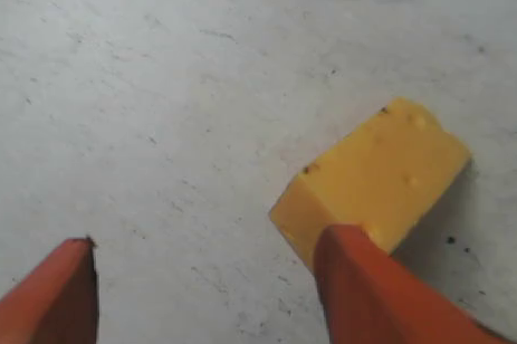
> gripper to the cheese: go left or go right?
Right
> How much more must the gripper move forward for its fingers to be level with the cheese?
5.3cm
